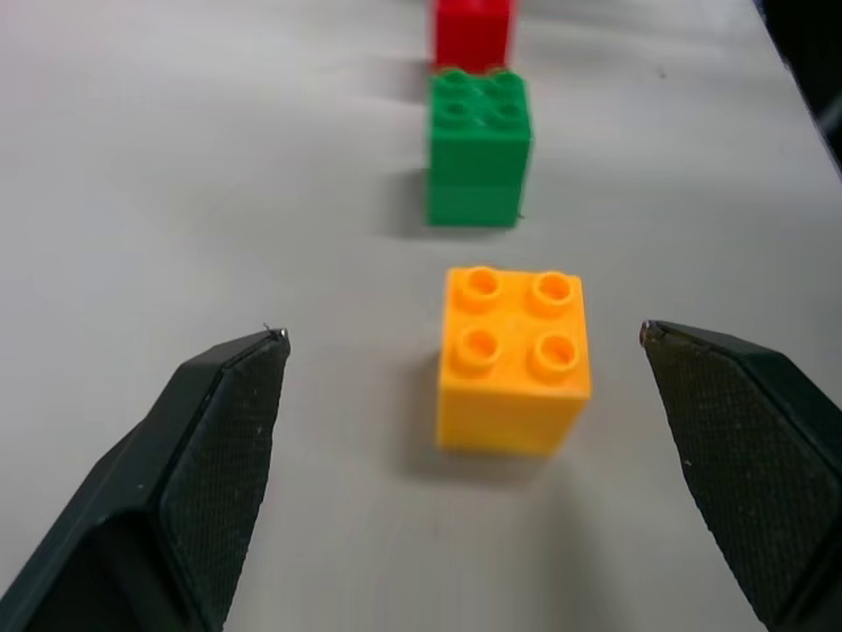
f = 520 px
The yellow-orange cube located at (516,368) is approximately 30 mm in width.
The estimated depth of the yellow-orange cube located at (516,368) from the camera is 107 mm.
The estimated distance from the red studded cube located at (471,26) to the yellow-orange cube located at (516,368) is 147 mm.
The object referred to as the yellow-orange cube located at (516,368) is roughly 43 mm long.
